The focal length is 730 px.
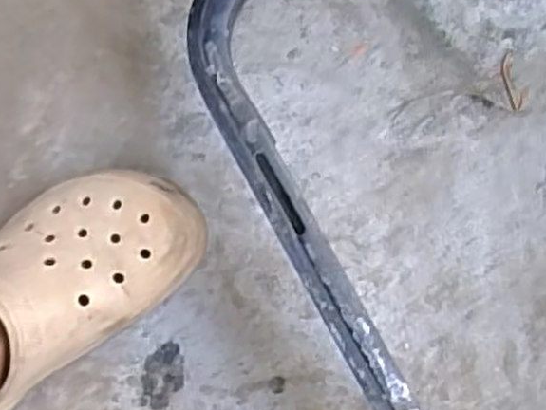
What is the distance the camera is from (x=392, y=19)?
0.539 meters

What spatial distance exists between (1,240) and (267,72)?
21.7cm

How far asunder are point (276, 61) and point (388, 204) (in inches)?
5.42

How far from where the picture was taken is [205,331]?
50.5cm

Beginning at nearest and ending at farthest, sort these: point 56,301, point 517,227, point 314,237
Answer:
point 314,237 → point 56,301 → point 517,227

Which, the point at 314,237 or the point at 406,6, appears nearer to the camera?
the point at 314,237

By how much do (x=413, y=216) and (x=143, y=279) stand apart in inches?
7.39

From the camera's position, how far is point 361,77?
20.85 inches

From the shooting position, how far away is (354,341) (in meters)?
0.386

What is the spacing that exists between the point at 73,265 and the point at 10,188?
0.109 meters

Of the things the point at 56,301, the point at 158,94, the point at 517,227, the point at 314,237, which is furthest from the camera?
the point at 158,94

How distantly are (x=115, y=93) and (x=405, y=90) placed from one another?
215 mm

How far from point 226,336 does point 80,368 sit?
101mm

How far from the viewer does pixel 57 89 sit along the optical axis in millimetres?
561

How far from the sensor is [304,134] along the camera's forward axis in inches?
20.86

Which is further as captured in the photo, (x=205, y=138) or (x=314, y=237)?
(x=205, y=138)

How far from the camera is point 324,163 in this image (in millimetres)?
523

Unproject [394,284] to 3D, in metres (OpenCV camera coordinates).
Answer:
(0.084, 0.055, 0.497)

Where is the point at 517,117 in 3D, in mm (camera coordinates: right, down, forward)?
(177, -64, 510)

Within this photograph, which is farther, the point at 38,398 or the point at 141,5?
the point at 141,5

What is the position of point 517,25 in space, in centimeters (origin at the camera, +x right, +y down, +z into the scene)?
(18.2, -13.5, 52.9)

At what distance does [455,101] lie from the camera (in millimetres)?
518

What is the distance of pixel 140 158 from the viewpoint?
1.762ft
